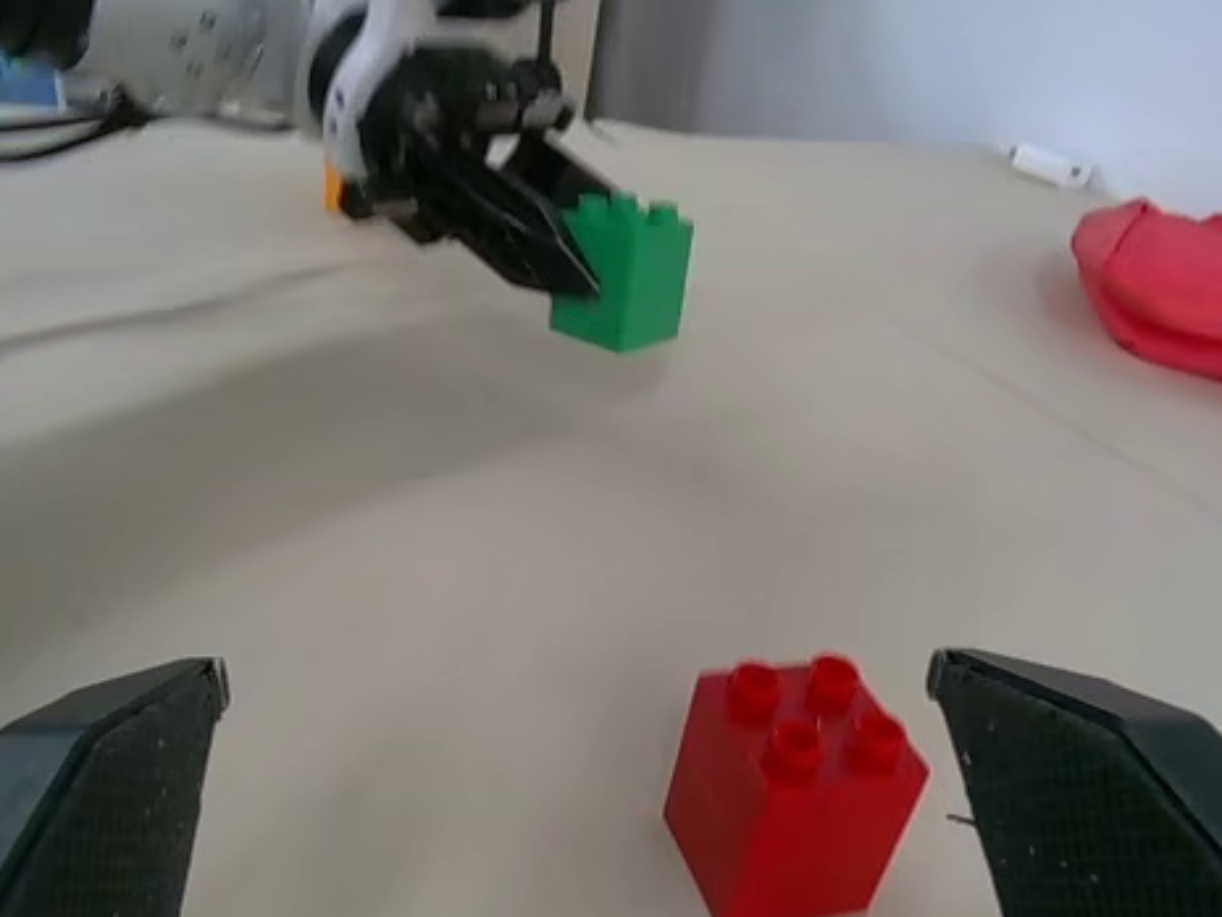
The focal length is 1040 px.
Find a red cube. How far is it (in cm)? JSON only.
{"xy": [787, 792], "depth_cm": 17.1}
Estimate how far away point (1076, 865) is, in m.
0.078
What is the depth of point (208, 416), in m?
0.332
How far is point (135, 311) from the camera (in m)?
0.395
